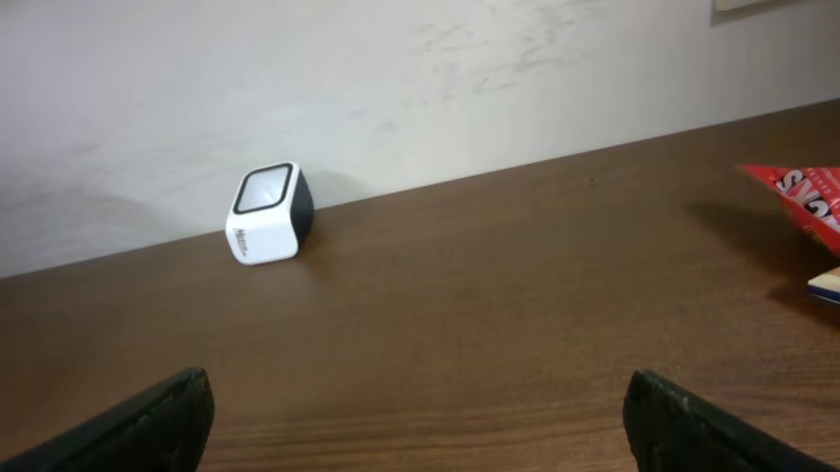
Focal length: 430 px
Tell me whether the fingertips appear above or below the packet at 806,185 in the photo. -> below
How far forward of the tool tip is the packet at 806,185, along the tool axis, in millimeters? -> 241
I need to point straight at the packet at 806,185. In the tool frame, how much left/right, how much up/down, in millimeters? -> right by 298 and down by 29
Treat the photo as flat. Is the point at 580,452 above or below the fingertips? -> below
